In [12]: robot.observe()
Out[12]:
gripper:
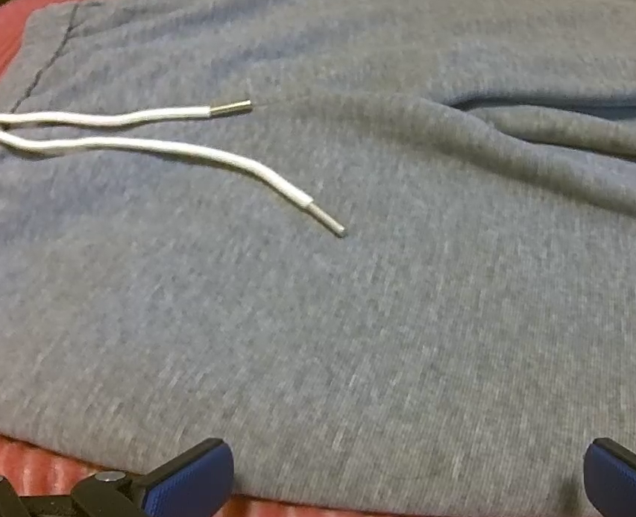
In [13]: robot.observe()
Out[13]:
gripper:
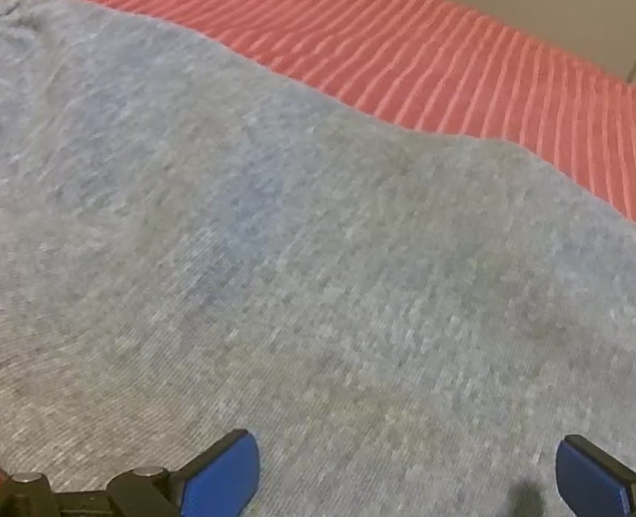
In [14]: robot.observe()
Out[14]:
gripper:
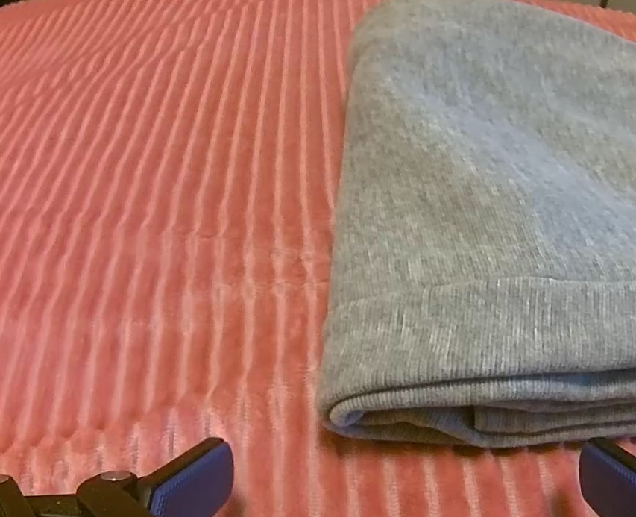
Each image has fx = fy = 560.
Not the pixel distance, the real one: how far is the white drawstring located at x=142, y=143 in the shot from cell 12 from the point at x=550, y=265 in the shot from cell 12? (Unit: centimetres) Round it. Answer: 20 centimeters
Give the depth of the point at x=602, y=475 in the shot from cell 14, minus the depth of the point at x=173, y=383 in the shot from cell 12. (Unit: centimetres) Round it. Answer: -8 centimeters
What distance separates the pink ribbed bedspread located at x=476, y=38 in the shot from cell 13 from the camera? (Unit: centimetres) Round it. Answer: 51 centimeters
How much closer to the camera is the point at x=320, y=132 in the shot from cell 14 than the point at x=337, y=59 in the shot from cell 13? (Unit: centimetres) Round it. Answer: 9 centimeters
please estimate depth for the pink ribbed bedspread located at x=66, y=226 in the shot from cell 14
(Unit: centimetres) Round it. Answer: 26 centimeters
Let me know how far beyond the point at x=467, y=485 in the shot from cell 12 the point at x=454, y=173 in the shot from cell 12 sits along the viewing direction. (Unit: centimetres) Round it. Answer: 9 centimeters
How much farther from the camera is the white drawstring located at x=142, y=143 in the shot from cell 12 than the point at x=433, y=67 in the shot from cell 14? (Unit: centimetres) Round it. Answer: 6 centimeters
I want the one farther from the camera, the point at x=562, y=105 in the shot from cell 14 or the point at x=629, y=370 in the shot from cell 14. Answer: the point at x=562, y=105 in the shot from cell 14
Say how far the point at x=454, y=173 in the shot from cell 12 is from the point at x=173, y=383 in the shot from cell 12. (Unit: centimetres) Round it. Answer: 14 centimeters
